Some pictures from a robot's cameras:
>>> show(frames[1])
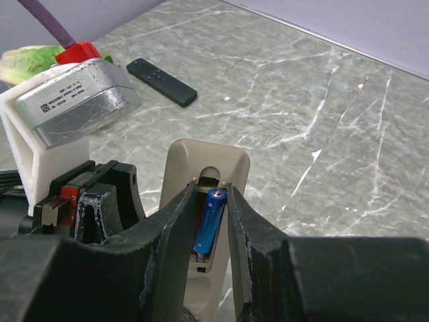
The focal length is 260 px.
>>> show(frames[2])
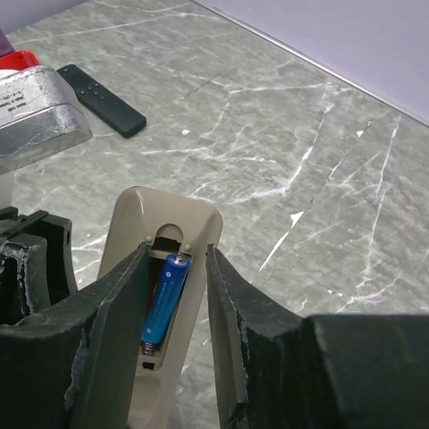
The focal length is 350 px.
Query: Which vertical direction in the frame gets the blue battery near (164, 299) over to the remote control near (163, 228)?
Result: Up
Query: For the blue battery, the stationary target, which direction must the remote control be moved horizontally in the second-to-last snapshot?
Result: Right
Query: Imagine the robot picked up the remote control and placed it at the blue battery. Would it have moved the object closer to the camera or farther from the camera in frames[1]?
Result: Closer
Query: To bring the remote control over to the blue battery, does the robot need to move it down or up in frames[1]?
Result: Down
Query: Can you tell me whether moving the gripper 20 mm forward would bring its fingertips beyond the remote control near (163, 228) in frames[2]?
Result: Yes
